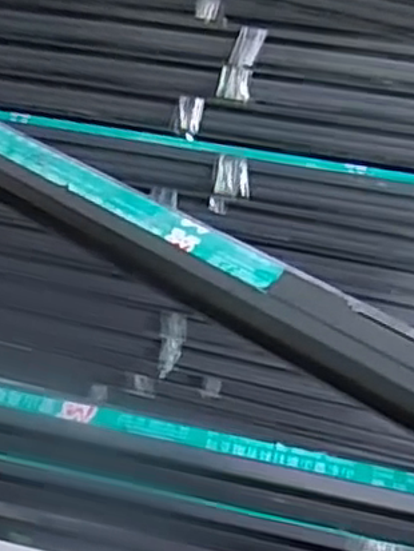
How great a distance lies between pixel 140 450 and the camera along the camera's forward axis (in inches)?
29.18

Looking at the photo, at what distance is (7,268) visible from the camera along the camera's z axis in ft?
5.225

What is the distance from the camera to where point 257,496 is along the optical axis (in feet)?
2.507

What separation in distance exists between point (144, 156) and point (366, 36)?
411 mm

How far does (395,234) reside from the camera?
137.1 centimetres

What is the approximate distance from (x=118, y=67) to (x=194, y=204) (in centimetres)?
25.6

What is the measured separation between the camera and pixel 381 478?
0.720 meters

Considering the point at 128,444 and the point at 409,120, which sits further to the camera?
the point at 409,120

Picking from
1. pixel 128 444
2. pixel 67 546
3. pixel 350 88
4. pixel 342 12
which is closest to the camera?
pixel 128 444

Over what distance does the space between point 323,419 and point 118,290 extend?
1.552ft

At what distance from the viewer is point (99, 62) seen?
52.22 inches

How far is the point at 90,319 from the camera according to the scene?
161.6 centimetres

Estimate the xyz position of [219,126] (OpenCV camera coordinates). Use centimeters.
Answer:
(1.9, -24.5, 135.5)

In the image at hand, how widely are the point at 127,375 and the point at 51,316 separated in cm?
19.9

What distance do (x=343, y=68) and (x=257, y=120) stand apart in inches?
6.56

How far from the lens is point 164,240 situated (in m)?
0.822

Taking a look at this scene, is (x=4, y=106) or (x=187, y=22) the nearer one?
(x=187, y=22)

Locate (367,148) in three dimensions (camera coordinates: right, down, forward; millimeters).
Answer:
(257, -203, 1348)

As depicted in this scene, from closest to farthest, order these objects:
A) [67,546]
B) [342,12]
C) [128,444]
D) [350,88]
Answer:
[128,444], [67,546], [342,12], [350,88]

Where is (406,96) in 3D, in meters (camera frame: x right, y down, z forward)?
(0.300, -0.270, 1.279)

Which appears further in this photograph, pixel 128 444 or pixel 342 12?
pixel 342 12

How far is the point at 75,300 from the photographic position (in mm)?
1606

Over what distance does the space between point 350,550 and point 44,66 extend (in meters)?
0.935
